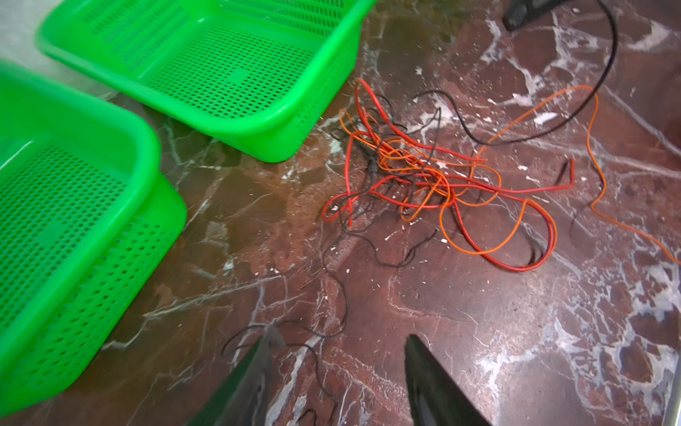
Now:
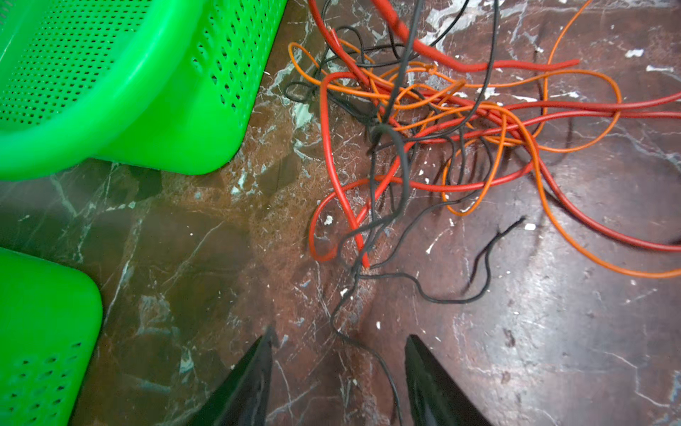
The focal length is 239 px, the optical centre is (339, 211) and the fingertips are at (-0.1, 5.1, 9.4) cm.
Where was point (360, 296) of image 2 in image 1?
[341, 253]
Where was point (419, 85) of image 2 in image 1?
[404, 150]
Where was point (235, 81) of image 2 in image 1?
[306, 119]
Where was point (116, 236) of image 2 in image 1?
[202, 183]
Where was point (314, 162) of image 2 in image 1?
[335, 174]
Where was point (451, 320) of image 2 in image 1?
[388, 278]
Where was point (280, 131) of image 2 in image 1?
[320, 152]
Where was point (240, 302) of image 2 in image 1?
[270, 239]
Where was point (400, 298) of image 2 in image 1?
[364, 260]
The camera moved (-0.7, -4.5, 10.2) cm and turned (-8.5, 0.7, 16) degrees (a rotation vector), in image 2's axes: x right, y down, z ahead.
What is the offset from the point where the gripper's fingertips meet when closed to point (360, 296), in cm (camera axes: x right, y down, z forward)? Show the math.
Same point in image 1: (341, 253)
Lens distortion: small
Corrected for the turn = (341, 253) rotated by (8.5, -0.7, -16) degrees = (345, 216)
Shift in y = 216 - 296 = -80 px
Pixels from centre = 216 - 211 = 5 px
Depth = (focal length * move down - pixels from centre * move ahead) / shift = (239 * (-4.5) - 5 * 10.2) / (-80) = (-1075.5 - 51) / (-80) = -1126.5 / (-80) = 14.1 cm
Right of the camera: about 1.2 cm
Down from the camera: about 4.7 cm
Offset = (right, down, depth) - fingertips = (1.2, 4.7, 14.1) - (-0.1, 5.1, 9.4) = (1.3, -0.4, 4.7) cm
Between the fingers? no
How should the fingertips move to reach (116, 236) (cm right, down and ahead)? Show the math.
Same point in image 1: (202, 183)
Lens distortion: small
Corrected for the turn = (202, 183) rotated by (8.5, -0.7, -16) degrees = (188, 187)
Shift in x = 188 - 116 = 72 px
Pixels from centre = 188 - 339 = -151 px
Depth = (focal length * move right - pixels from centre * move ahead) / shift = (239 * (-0.7) - (-151) * 10.2) / 72 = (-167.3 - (-1540.2)) / 72 = 1372.9 / 72 = 19.1 cm
Right of the camera: about -17.9 cm
Down from the camera: about 1.8 cm
Offset = (right, down, depth) - fingertips = (-17.9, 1.8, 19.1) - (-0.1, 5.1, 9.4) = (-17.8, -3.3, 9.7) cm
Between the fingers? no
